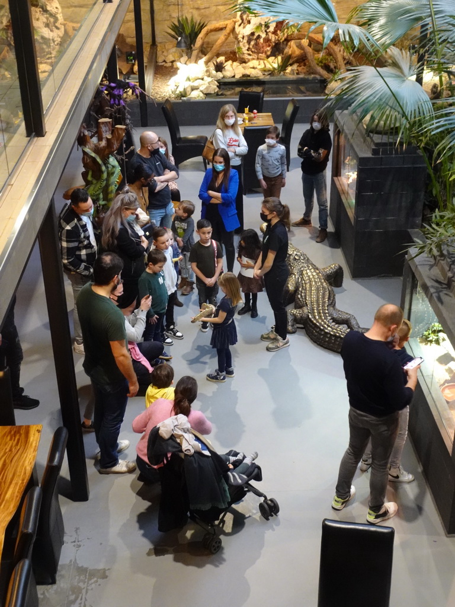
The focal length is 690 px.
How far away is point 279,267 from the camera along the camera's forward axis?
6078mm

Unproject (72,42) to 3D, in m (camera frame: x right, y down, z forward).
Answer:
(-1.32, -2.23, 5.91)

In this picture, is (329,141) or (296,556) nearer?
(296,556)

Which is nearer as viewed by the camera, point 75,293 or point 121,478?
point 121,478

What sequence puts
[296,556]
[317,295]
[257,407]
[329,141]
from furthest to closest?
[329,141], [317,295], [257,407], [296,556]

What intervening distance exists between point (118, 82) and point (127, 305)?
11.6 ft

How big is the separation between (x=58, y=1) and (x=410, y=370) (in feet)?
12.0

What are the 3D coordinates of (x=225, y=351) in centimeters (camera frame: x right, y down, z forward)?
(-2, 41, 592)

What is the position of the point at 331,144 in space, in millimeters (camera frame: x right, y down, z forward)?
(1259, -1927, 8398)

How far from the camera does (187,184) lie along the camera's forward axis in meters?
10.4

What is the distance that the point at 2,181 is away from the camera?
10.2 ft

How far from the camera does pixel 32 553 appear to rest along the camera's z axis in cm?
397

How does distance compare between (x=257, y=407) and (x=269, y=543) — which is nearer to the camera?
(x=269, y=543)

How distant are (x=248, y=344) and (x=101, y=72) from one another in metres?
2.86

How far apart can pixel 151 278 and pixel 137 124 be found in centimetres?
867

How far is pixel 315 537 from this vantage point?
4.46 m

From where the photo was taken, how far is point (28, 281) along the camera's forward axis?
7.93 m

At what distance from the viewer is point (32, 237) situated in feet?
10.6

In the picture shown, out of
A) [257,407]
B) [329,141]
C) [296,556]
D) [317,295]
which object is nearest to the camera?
[296,556]

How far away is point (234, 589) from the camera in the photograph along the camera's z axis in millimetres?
4090

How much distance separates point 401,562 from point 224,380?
227cm

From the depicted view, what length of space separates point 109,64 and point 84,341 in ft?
20.5

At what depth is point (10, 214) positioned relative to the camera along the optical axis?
303 centimetres
